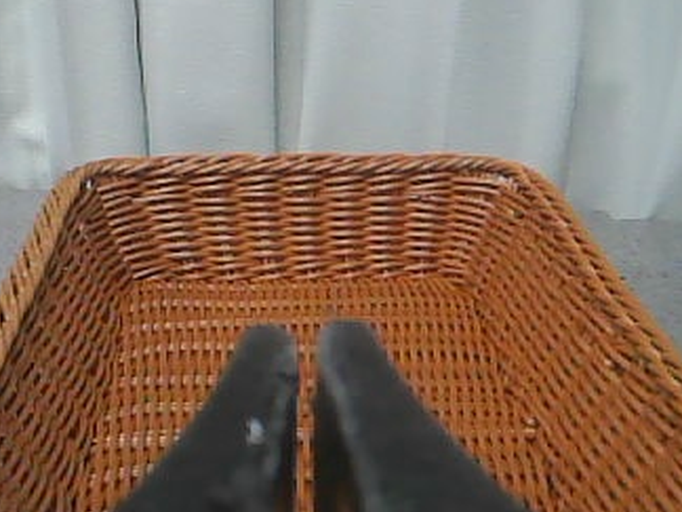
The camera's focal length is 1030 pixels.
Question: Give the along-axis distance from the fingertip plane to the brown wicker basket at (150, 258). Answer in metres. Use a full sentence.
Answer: Ignoring sideways offset, the brown wicker basket at (150, 258) is ahead of the fingertips along the approach axis by 0.376 metres.

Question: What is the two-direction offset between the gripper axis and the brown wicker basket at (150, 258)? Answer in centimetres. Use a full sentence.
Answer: To center the brown wicker basket at (150, 258) on the tool axis, the gripper moves 7.2 centimetres left and 16.2 centimetres down.

